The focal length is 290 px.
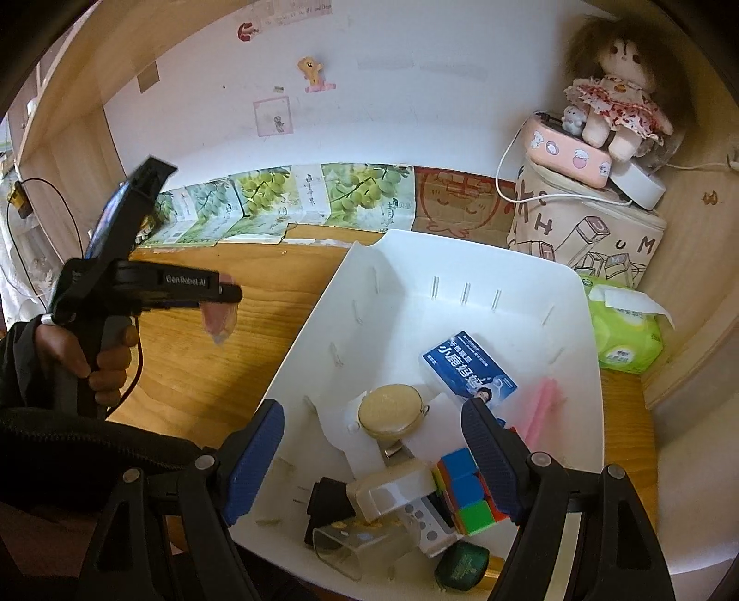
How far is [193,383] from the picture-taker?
29.0 cm

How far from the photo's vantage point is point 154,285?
0.134 metres

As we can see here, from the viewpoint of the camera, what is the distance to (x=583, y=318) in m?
0.212

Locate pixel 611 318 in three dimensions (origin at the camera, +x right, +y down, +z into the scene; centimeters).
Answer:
(24.9, -0.8, 22.3)

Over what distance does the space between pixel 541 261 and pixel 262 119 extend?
0.472 metres

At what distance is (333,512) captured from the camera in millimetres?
181

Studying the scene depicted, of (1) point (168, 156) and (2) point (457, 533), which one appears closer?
(2) point (457, 533)

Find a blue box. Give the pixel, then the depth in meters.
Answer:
(467,370), 0.242 meters

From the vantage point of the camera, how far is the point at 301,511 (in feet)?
0.653

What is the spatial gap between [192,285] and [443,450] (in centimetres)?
21.9

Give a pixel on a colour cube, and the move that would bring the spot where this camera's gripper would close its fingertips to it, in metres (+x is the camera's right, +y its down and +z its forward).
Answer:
[467, 490], offset (0.053, 0.059, 0.011)

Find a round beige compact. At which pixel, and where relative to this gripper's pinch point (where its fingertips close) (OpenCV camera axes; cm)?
[393,412], offset (1.4, 3.0, 8.5)

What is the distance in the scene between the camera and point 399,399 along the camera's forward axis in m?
0.222

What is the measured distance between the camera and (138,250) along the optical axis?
53.7cm

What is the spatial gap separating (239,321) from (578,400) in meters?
0.388

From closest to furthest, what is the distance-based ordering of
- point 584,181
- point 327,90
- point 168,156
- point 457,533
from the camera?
1. point 457,533
2. point 584,181
3. point 327,90
4. point 168,156

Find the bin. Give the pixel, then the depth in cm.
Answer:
[462, 278], 31.0 cm

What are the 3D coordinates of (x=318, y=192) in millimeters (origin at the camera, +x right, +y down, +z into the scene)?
(-98, -239, 462)

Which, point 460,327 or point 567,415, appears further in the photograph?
point 460,327

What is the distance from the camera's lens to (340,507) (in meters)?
0.184

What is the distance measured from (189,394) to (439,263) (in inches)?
12.97
